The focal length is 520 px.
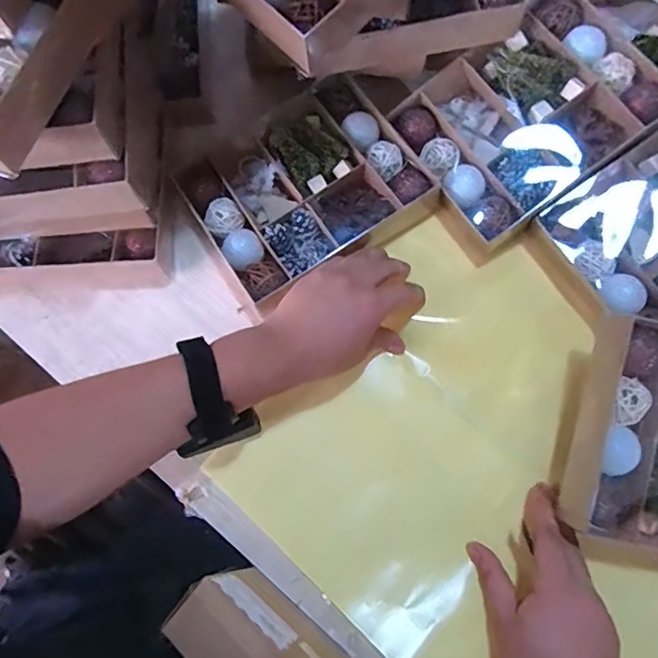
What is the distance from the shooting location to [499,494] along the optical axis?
0.465 m

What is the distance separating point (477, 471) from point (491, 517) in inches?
1.59

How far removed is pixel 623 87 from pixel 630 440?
12.07 inches

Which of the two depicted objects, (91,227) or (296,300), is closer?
(296,300)

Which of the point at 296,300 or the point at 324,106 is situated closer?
the point at 296,300

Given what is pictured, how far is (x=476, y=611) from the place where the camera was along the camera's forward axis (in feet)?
1.408

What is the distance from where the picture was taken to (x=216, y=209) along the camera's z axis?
0.494 m

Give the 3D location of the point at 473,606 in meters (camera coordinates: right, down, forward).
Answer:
(0.119, 0.229, 0.431)

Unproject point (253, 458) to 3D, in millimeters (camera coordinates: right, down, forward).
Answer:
(-70, 118, 480)

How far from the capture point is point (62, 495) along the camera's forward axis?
347mm

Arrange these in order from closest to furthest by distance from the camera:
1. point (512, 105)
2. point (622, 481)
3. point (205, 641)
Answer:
point (205, 641) → point (622, 481) → point (512, 105)

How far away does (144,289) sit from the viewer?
51.1 cm

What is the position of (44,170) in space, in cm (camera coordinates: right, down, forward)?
(-22.3, -12.4, 41.1)

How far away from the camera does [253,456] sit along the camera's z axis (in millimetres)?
480

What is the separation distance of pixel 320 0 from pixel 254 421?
32.1 cm

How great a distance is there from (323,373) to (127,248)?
22.3 centimetres

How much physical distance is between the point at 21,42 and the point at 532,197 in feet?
1.356

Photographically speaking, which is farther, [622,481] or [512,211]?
[512,211]

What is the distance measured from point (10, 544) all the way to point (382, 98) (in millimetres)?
513

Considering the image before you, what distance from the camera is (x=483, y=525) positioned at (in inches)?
18.08

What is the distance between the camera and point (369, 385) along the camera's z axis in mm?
489

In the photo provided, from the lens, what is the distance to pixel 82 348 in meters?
0.506

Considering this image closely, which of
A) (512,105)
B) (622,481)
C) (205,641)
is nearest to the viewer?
(205,641)
